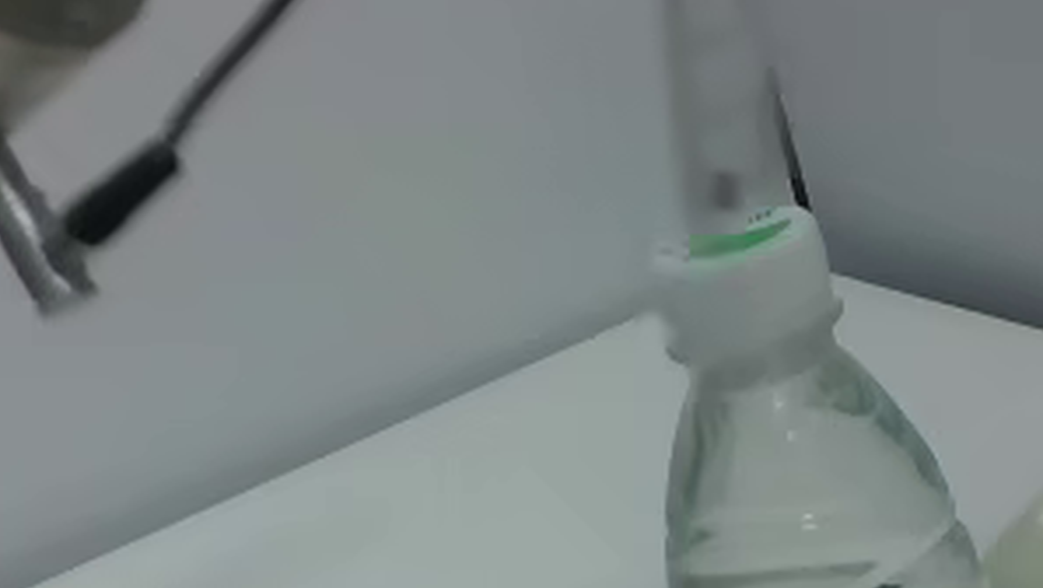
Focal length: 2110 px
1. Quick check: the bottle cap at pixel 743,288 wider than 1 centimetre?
yes
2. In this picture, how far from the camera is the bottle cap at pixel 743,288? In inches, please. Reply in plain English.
The bottle cap at pixel 743,288 appears at a camera distance of 14.7 inches.
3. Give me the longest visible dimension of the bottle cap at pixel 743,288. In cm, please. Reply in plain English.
The longest side of the bottle cap at pixel 743,288 is approximately 3.1 centimetres.
